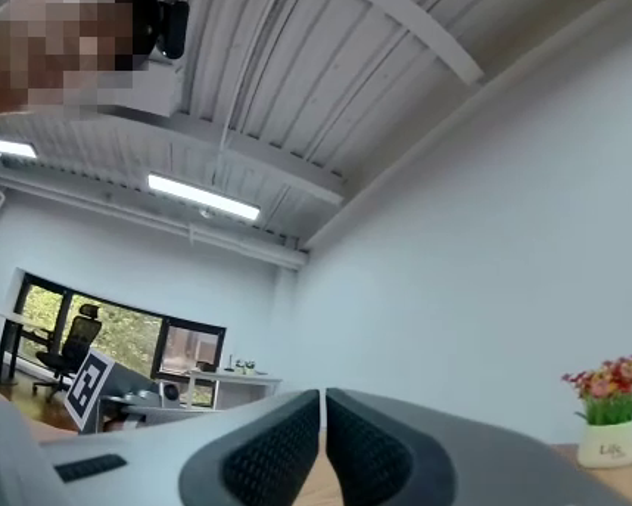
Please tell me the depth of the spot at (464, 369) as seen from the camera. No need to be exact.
89 cm
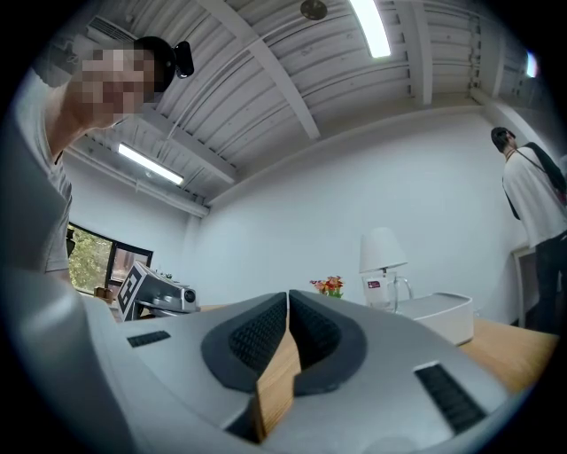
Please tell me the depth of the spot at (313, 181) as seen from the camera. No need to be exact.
151 cm
